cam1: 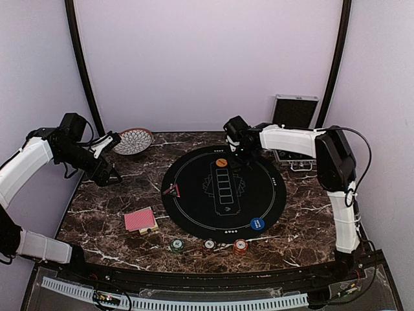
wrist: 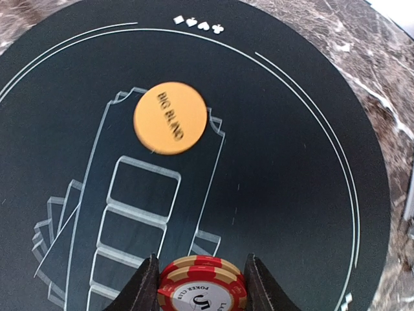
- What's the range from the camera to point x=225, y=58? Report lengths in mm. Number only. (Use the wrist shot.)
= 155
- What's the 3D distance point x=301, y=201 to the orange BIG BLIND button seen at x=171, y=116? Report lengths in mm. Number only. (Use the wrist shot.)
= 111
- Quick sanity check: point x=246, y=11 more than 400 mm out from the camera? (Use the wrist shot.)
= Nope
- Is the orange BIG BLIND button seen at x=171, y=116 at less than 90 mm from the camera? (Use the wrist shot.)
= Nope
